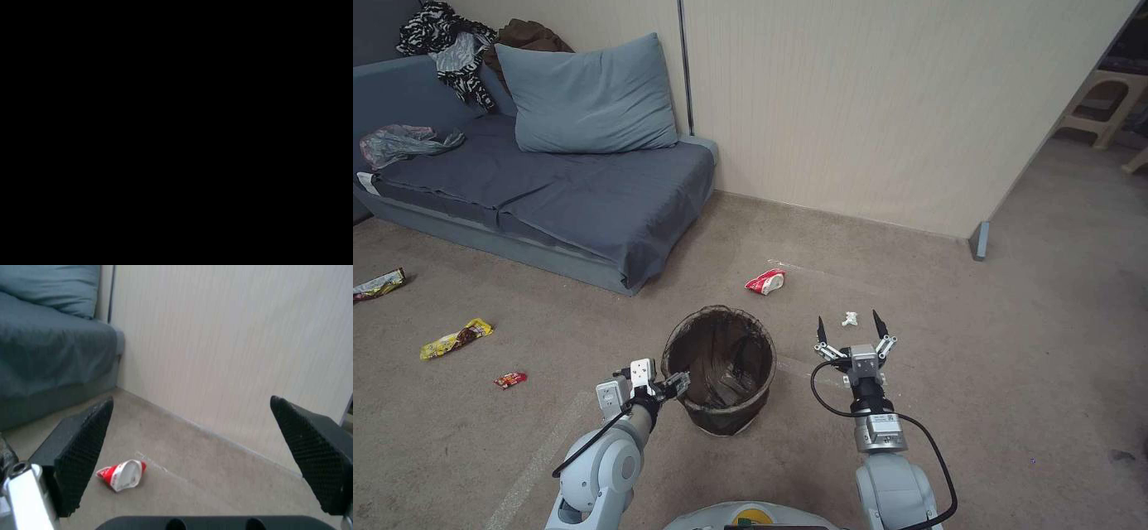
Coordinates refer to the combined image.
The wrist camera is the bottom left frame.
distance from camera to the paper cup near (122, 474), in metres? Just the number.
0.552
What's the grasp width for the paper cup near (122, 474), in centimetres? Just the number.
8.0
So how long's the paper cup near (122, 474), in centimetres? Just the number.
13.4
